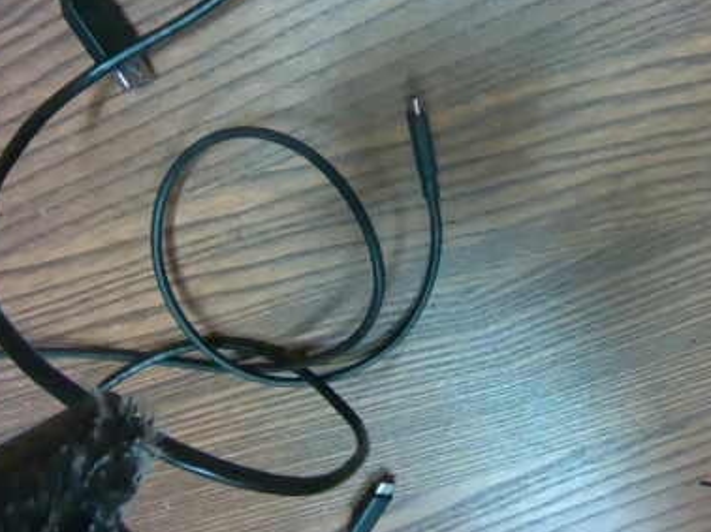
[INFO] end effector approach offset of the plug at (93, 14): 0.16 metres
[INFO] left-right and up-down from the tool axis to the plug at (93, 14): 0.13 metres left, then 0.04 metres up
